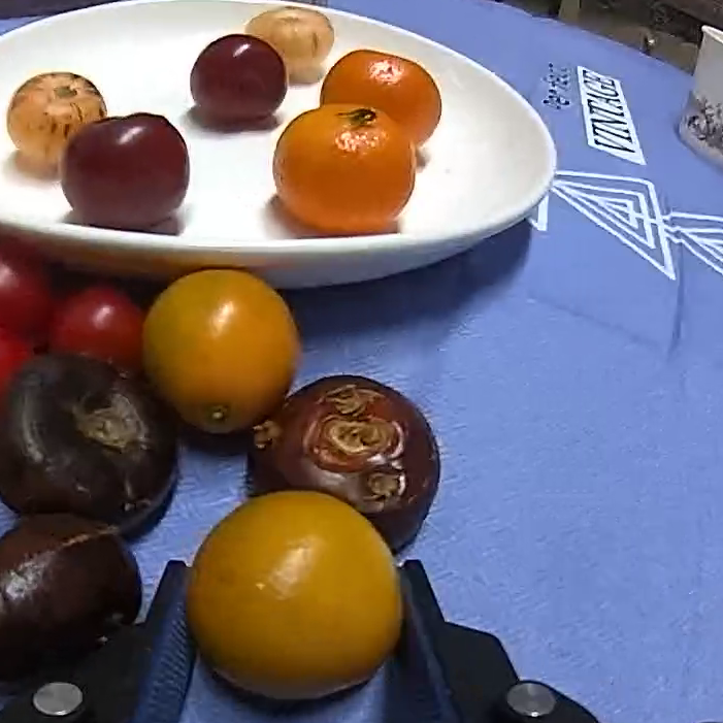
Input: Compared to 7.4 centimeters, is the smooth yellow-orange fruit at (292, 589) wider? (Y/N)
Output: N
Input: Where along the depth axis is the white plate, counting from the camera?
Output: 22.9 centimeters
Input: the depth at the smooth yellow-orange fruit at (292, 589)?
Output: 9.5 centimeters
